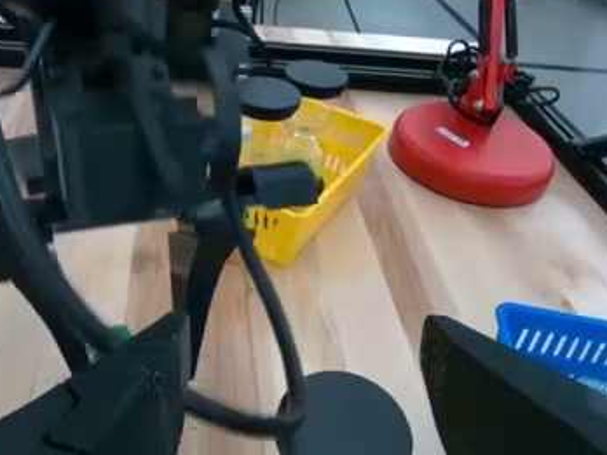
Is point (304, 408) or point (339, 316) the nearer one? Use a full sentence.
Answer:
The nearer to the camera, of point (304, 408) and point (339, 316), is point (304, 408).
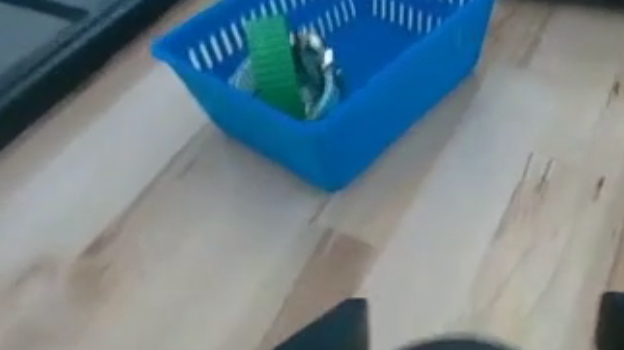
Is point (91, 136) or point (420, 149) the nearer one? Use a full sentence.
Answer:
The nearer to the camera, of point (91, 136) and point (420, 149), is point (420, 149).
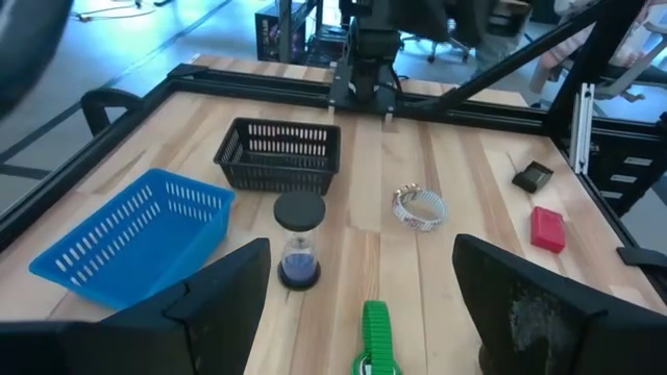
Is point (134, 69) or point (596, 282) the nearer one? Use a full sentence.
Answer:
The nearer to the camera, of point (134, 69) and point (596, 282), is point (596, 282).
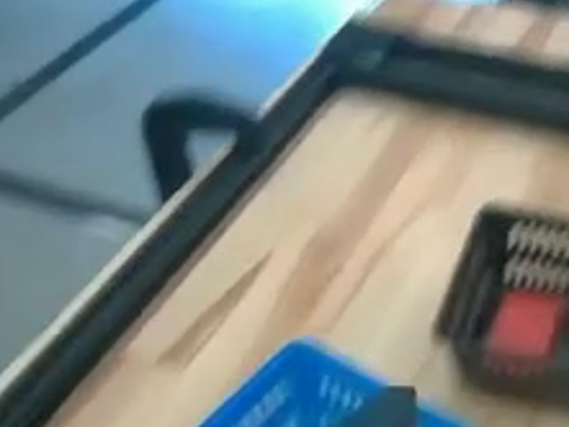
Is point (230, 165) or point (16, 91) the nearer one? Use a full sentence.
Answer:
The nearer to the camera, of point (230, 165) and point (16, 91), is point (230, 165).
